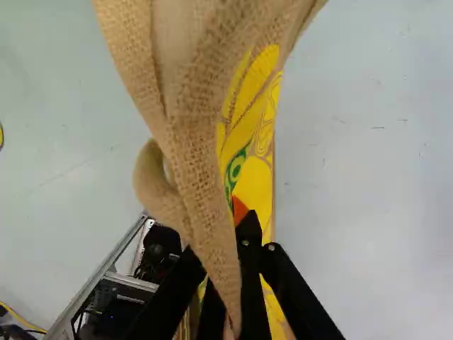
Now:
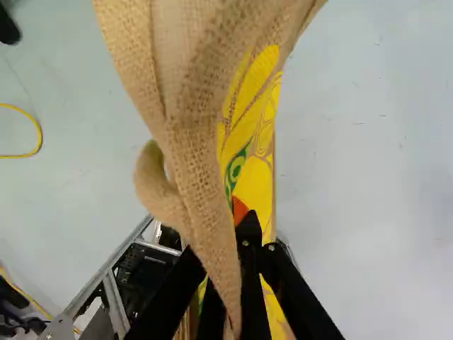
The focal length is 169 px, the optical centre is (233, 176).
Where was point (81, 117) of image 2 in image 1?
[46, 110]
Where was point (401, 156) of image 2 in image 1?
[417, 166]
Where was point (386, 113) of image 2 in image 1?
[407, 117]
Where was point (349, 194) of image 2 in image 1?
[356, 205]
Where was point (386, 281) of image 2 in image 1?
[385, 292]
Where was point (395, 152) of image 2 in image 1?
[411, 161]
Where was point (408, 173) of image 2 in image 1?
[421, 185]
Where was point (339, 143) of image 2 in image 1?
[351, 149]
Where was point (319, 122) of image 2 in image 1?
[331, 124]
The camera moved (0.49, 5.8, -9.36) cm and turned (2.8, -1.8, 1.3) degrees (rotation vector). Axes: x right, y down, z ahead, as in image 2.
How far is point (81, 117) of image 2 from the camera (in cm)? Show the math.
In image 1: (46, 110)
Lens distortion: too large to triangulate
Depth by eye ≈ 63.5 cm
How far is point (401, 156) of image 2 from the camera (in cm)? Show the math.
In image 1: (417, 166)
Lens distortion: too large to triangulate
Depth by eye ≈ 66.8 cm
